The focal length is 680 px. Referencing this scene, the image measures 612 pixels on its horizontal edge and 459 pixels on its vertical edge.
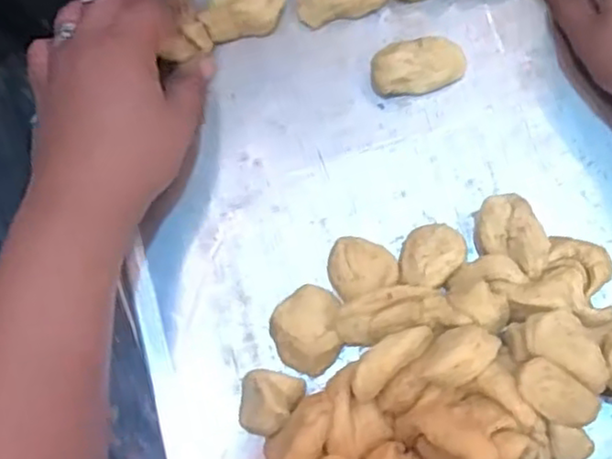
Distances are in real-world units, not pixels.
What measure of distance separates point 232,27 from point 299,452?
0.244 metres

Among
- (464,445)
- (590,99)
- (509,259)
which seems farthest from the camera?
(590,99)

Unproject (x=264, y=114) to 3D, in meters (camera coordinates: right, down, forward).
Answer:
(-0.022, -0.066, 0.406)

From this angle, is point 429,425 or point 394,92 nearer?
point 429,425

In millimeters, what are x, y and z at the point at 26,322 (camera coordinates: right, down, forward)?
(-116, 40, 309)

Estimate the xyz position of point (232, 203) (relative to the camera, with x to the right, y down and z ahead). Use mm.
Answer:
(-39, -14, 392)

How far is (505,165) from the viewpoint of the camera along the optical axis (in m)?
0.384

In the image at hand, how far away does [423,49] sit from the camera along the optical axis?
39.0 centimetres

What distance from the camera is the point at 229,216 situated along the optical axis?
390mm

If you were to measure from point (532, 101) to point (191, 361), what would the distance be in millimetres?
242

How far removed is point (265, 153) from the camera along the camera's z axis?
0.400 metres

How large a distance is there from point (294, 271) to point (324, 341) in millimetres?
47

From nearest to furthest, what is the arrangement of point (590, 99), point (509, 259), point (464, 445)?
point (464, 445)
point (509, 259)
point (590, 99)

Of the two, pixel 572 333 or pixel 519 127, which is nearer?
pixel 572 333

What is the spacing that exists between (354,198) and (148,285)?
12.2cm

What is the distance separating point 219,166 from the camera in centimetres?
39.9

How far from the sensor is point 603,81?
360 millimetres

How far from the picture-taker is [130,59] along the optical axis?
13.45 inches

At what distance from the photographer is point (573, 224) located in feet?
1.214

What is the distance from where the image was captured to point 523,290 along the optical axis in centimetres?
33.1

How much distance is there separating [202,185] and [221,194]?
0.012m

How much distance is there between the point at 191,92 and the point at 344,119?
0.283 feet

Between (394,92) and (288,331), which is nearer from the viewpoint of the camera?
(288,331)
